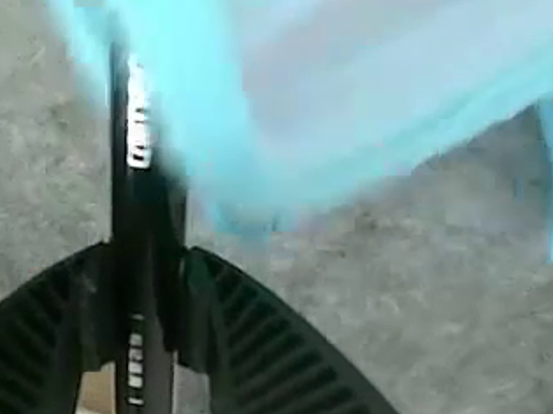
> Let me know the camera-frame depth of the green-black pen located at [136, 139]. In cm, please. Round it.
Approx. 12cm
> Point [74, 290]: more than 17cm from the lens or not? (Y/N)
N
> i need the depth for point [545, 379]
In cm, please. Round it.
Approx. 25cm
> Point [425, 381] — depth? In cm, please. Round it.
Approx. 25cm
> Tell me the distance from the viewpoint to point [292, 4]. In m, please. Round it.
Approx. 0.17m
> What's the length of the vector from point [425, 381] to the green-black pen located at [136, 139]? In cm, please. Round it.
Approx. 15cm
